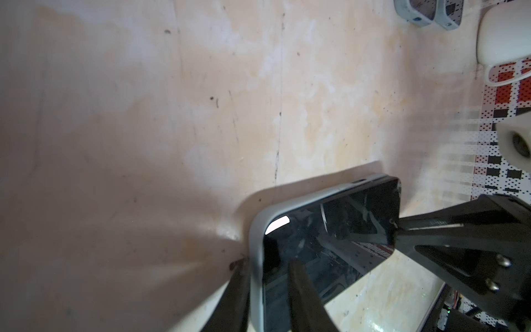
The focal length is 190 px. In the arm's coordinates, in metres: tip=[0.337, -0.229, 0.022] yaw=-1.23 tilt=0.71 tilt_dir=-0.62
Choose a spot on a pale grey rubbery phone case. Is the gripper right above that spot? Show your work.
Pale grey rubbery phone case: pixel (256, 259)
Spot straight below the gripper: (267, 271)
Offset right in the picture ≈ -0.006 m
Offset up in the picture ≈ 0.007 m
Picture right, in the arm's axes = (cos(yaw), sin(yaw)) = (cos(-1.23), sin(-1.23)) = (0.334, -0.942)
Picture up, in the arm's axes = (-sin(yaw), cos(yaw)) = (0.942, 0.334)
Move = offset right * picture right + offset up * picture up = -0.006 * (0.334, -0.942) + 0.007 * (0.942, 0.334) = (0.005, 0.008) m
Target = tip + move = (0.337, -0.229) + (0.005, 0.008) = (0.342, -0.221) m
Length of the move = sqrt(0.005^2 + 0.008^2) = 0.009 m
Lined up (within 0.02 m)? 0.009 < 0.02, so yes
